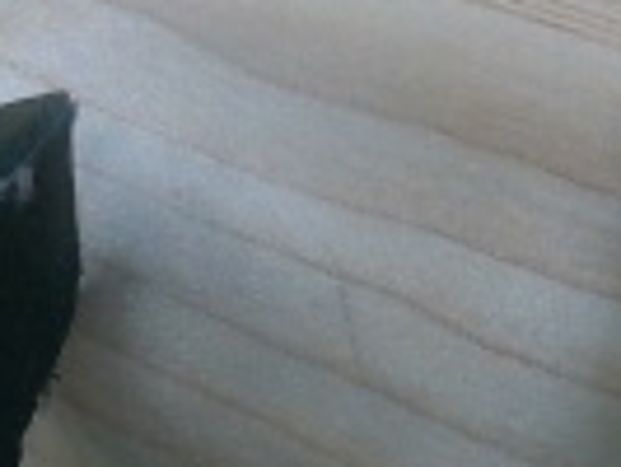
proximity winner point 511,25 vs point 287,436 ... point 287,436
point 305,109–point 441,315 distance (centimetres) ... 4
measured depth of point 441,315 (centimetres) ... 14
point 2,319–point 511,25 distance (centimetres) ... 10
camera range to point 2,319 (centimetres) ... 8
